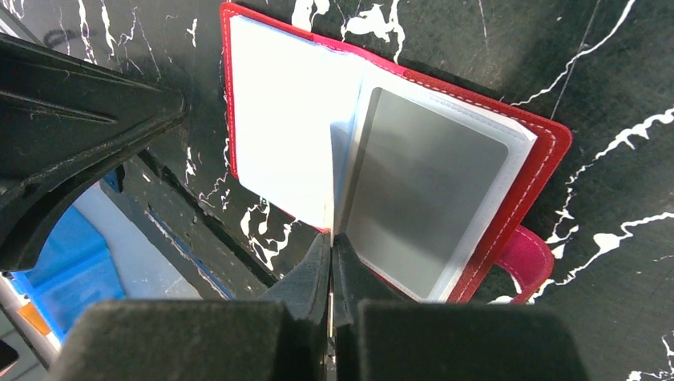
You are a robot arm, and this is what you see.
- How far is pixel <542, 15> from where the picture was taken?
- ~9.9 cm
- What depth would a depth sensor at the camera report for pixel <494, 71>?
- ~11.3 cm
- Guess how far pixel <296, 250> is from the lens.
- ~23.0 cm
